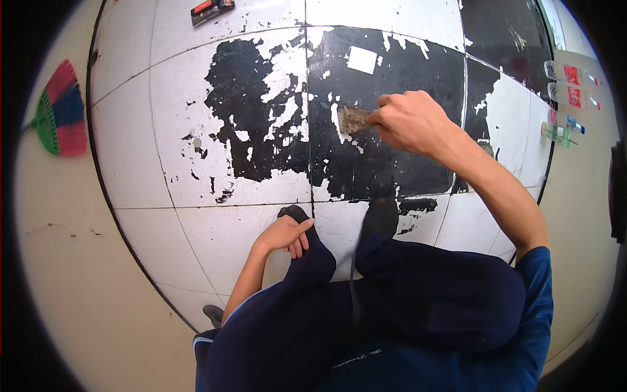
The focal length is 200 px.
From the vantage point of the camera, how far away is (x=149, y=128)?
0.361 meters

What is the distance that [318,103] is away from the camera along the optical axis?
14.90 inches

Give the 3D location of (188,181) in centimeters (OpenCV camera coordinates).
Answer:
(-33.9, -2.8, 43.2)

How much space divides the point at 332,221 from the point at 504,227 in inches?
15.35

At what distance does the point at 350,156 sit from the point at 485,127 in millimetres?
432

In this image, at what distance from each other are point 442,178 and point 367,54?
36.9 centimetres

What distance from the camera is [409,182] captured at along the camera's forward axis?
1.548 feet

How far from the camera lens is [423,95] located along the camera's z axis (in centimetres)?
20.9

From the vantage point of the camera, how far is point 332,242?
537mm

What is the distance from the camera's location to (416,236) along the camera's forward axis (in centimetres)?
55.9

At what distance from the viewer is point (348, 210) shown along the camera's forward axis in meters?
0.495

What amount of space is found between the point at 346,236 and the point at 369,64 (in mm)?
424

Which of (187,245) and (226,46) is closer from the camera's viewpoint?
(226,46)

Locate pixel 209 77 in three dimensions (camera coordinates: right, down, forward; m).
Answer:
(-0.238, -0.248, 0.328)

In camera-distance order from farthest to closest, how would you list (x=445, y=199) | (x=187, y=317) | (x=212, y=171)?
(x=187, y=317)
(x=445, y=199)
(x=212, y=171)

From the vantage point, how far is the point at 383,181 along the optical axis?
465mm

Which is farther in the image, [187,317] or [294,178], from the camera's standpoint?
[187,317]

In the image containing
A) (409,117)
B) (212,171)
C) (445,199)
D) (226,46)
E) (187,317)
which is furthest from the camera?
(187,317)

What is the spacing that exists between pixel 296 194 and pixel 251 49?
34.5 centimetres

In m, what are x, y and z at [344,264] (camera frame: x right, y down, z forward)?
(0.071, 0.216, 0.574)

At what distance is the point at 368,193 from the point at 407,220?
163 millimetres

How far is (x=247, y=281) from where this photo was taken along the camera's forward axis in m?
0.345

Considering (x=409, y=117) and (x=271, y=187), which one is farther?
(x=271, y=187)
